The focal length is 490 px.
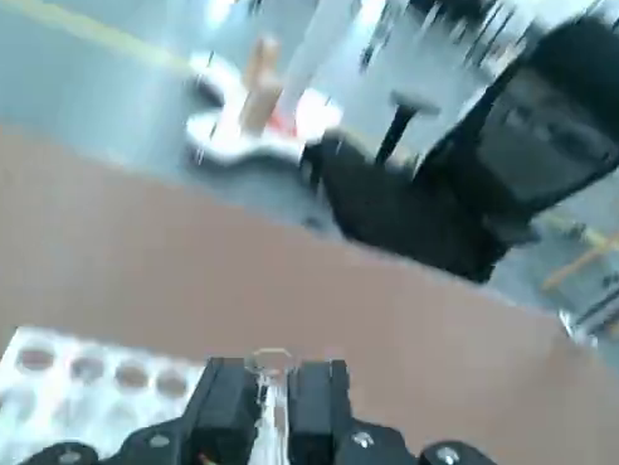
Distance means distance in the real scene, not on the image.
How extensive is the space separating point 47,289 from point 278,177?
175.0 centimetres

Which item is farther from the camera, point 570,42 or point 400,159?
point 400,159

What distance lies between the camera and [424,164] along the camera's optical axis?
5.706 ft

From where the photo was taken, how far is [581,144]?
4.608 feet

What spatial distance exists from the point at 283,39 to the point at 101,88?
173.5 centimetres

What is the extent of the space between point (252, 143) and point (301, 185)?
30.9 centimetres

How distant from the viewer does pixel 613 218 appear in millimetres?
2857

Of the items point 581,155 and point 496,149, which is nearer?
point 581,155

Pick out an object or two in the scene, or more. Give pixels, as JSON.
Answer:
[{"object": "tube", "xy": [269, 392]}]

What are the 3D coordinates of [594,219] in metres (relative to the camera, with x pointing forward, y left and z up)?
(3.134, -1.844, 0.082)

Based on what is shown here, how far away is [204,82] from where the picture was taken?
8.163ft

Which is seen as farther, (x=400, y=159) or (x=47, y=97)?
(x=400, y=159)

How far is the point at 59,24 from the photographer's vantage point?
227.5cm

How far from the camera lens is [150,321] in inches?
18.82

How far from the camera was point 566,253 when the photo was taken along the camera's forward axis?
10.108ft

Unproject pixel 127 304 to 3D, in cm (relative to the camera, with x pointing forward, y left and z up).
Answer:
(48.1, 18.0, -7.1)

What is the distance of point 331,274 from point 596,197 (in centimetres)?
267.2

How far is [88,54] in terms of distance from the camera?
2202 millimetres
